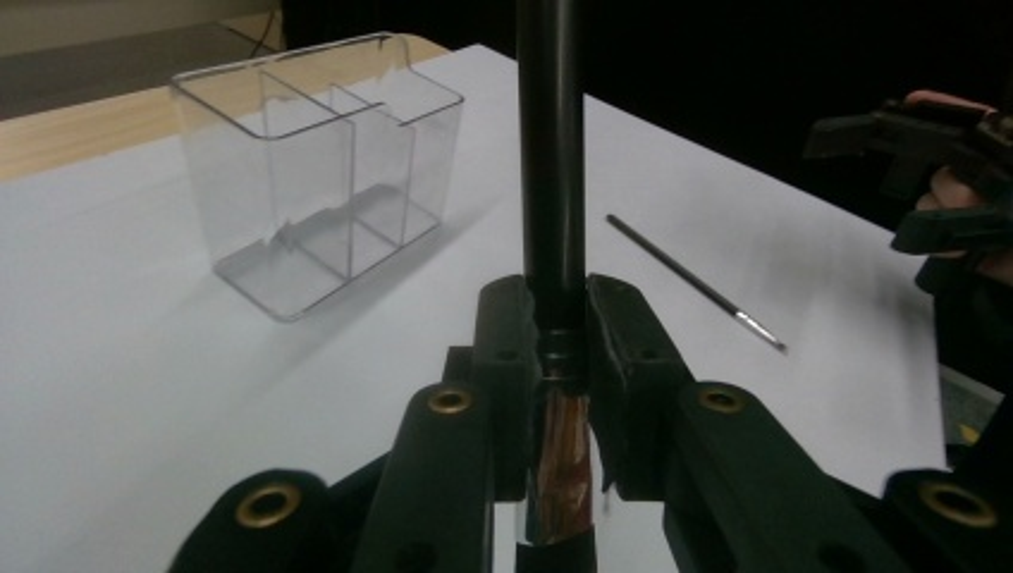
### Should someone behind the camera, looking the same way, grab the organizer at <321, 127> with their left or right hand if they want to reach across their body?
Right.

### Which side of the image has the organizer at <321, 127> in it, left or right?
Left.

